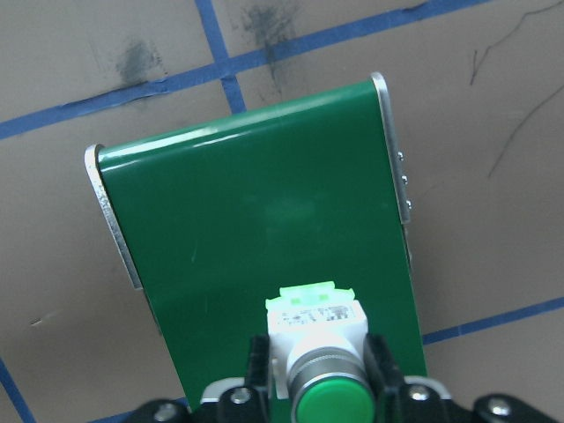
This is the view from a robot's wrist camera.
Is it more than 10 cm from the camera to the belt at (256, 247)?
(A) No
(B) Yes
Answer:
(B)
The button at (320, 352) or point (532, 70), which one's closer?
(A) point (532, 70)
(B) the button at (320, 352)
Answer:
(B)
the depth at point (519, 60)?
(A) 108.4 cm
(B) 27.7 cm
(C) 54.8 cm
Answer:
(B)
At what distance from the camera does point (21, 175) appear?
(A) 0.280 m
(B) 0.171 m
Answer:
(A)
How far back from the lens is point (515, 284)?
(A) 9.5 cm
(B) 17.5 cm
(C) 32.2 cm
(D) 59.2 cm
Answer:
(C)
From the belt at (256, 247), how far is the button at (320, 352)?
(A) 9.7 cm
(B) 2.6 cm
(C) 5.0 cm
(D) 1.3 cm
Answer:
(A)
